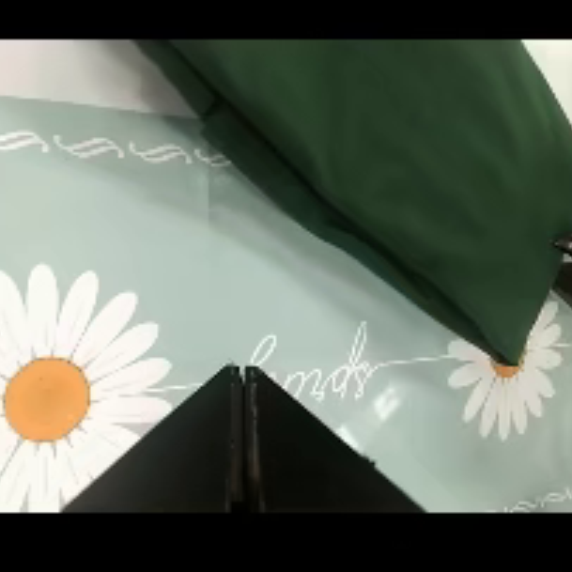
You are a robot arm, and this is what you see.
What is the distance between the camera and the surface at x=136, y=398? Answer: ~31.9 centimetres
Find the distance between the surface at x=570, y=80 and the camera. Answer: ~50.5 centimetres
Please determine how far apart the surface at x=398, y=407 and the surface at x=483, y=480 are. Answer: ~9.8 centimetres
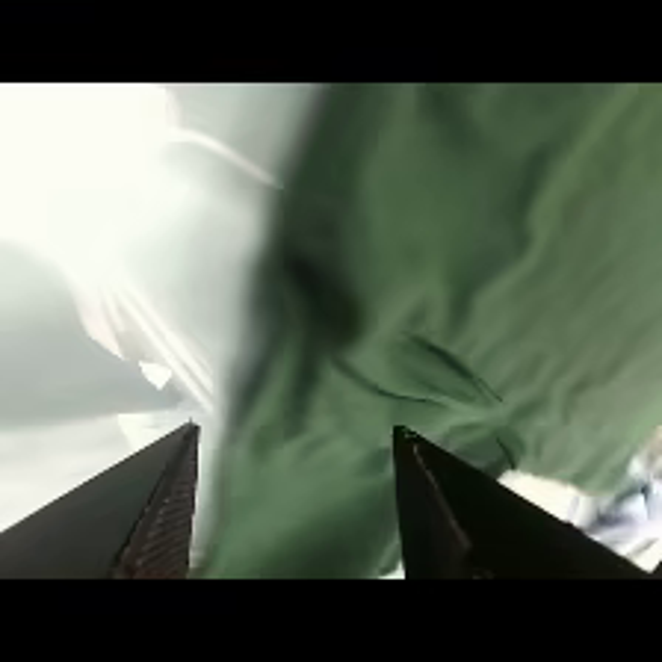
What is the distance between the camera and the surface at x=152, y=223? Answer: ~14.0 centimetres
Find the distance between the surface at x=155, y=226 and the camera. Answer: ~14.2 centimetres
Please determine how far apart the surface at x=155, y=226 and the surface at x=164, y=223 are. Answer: ~0.2 centimetres
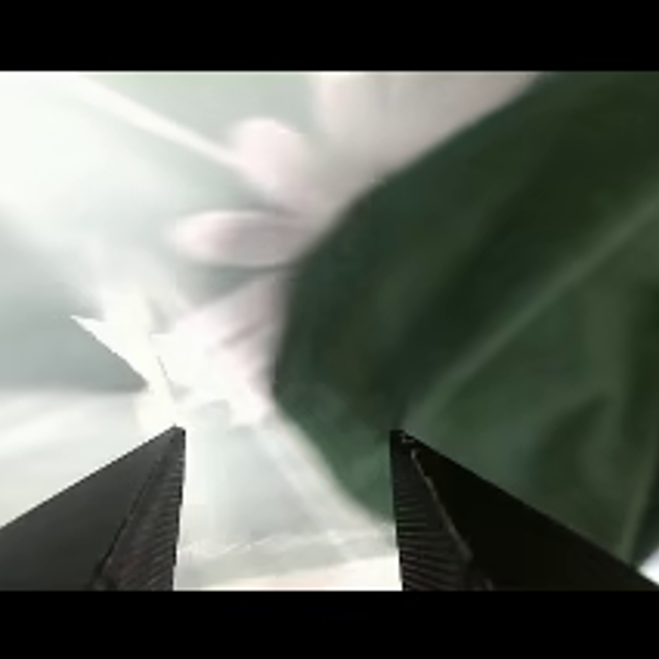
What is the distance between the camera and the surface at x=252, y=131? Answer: ~14.5 centimetres
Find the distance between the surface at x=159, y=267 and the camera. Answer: ~15.1 centimetres
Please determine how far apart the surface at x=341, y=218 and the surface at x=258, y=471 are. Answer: ~8.6 centimetres
